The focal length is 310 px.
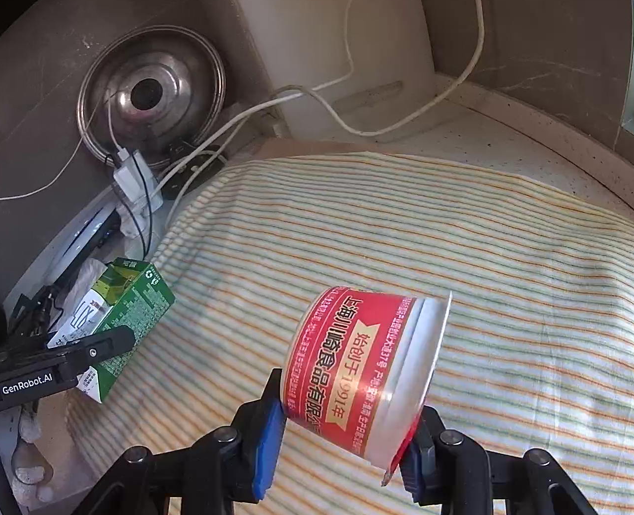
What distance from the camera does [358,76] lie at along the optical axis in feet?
1.407

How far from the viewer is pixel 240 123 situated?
45.8 cm

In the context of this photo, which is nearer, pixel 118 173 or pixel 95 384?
pixel 95 384

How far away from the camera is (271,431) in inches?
3.11

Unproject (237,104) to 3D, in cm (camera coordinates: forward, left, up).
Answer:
(59.6, 17.3, 33.8)

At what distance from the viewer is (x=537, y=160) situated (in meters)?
0.318

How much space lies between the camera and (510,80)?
334mm

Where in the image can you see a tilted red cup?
(360,369)

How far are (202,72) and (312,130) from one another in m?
0.299

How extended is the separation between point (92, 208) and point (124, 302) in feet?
1.800

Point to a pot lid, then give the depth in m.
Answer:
[152, 97], 0.475 m

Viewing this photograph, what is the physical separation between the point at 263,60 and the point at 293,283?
0.328 m

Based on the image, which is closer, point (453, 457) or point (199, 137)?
point (453, 457)

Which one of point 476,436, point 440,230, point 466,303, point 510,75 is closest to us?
point 476,436

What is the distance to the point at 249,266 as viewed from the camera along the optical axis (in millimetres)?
295

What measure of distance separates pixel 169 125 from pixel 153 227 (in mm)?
261

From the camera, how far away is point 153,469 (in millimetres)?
58

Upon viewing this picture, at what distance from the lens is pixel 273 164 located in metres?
0.402

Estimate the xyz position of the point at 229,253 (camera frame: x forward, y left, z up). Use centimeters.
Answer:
(31.6, 9.2, 0.5)
